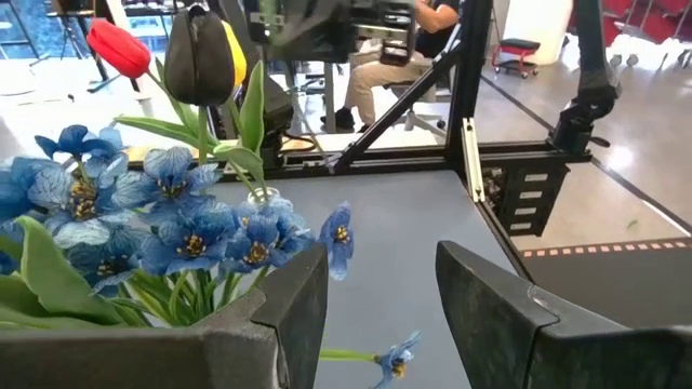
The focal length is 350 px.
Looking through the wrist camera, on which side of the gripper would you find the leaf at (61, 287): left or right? Left
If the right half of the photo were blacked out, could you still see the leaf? Yes
